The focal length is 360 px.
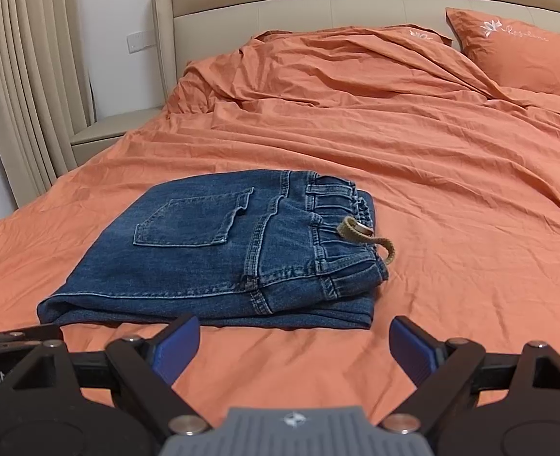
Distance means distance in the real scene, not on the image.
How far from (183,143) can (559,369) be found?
75.1cm

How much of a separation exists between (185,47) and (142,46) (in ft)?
1.07

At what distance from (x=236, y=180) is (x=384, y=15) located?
107.4 cm

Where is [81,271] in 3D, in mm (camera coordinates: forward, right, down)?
(384, -238, 51)

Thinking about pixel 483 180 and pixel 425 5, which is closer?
pixel 483 180

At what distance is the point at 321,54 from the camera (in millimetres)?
984

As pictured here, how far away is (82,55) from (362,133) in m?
1.57

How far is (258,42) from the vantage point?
112.1 cm

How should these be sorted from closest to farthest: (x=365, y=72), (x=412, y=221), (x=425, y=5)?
1. (x=412, y=221)
2. (x=365, y=72)
3. (x=425, y=5)

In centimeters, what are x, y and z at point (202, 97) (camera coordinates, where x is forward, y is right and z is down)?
(110.5, -25.5, -42.3)

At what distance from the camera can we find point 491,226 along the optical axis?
400 mm

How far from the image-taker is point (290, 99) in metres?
0.93

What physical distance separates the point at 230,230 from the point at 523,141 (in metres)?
0.62

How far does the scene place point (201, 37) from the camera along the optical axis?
51.66 inches

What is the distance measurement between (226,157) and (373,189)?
0.884ft

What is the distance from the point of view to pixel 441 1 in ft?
3.57

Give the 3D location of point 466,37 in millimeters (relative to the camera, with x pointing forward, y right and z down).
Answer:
(1044, 666, -693)

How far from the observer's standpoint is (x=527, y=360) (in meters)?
0.07

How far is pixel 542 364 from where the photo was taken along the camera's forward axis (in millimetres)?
72

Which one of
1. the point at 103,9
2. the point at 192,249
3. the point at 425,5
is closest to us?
the point at 192,249

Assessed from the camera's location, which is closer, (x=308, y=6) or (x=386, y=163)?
(x=386, y=163)

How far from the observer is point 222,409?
0.795ft

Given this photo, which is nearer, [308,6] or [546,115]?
[546,115]
